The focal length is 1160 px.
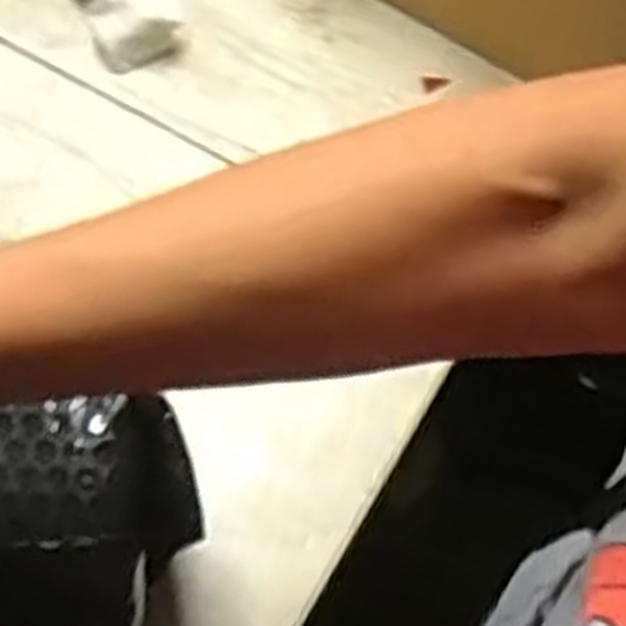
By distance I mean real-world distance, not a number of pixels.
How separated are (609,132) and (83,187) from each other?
38.1 cm

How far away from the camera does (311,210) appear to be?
297 mm

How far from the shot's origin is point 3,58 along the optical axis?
25.03 inches

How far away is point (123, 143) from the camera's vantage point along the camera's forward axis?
0.620 metres

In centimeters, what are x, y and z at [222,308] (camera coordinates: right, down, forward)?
(-2.4, -0.1, 30.2)

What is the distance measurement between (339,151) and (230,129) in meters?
0.337

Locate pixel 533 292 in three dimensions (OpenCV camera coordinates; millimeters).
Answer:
(55, -5, 299)

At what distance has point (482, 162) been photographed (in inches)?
11.45

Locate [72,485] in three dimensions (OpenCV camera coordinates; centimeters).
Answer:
(-9.0, 6.4, 42.2)

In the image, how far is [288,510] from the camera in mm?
554

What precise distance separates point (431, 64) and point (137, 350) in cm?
39.0

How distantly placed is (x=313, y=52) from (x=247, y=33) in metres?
0.038

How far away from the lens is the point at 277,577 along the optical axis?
1.798 ft

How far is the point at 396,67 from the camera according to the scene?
0.646 metres

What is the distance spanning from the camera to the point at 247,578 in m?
0.547

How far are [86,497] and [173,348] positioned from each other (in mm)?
140

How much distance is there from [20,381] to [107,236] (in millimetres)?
46

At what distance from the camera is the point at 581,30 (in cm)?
57.6
